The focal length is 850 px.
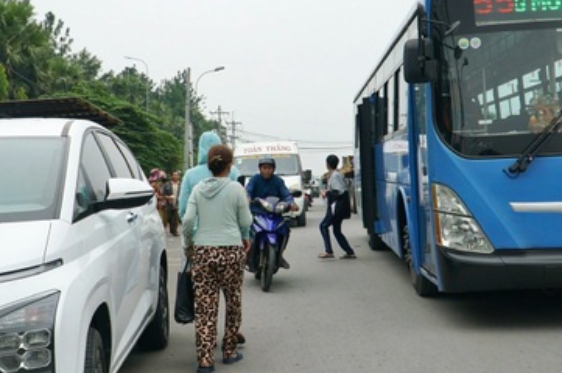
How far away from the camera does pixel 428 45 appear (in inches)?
280

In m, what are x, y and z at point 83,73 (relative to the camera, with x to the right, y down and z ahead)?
(-13.90, -7.93, 59.36)

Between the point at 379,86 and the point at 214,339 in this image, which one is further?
the point at 379,86

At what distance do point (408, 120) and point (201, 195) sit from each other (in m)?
3.07

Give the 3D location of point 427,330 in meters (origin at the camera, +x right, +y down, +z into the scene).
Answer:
(1.24, 1.22, 7.37)

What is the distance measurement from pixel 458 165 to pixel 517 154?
472 mm

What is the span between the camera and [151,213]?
262 inches

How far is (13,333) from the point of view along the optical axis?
10.6ft

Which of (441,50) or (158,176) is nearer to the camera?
(441,50)

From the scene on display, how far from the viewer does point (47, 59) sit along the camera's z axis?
52.4 m

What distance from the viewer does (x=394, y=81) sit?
1022 cm

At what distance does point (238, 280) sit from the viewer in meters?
6.38

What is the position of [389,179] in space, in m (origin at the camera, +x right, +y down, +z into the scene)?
(1.42, -0.09, 11.17)

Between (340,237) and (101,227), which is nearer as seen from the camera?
(101,227)

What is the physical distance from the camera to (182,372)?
623 cm

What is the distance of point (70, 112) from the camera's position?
63.4 ft

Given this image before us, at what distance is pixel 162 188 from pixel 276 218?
37.5ft

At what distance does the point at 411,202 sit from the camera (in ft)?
27.8

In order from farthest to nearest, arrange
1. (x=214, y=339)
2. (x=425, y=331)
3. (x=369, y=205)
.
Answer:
(x=369, y=205)
(x=425, y=331)
(x=214, y=339)

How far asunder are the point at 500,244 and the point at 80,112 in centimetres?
1400

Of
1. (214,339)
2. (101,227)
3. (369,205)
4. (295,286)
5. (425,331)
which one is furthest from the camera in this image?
(369,205)

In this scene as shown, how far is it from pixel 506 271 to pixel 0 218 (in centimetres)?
423

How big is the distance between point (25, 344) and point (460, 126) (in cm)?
463
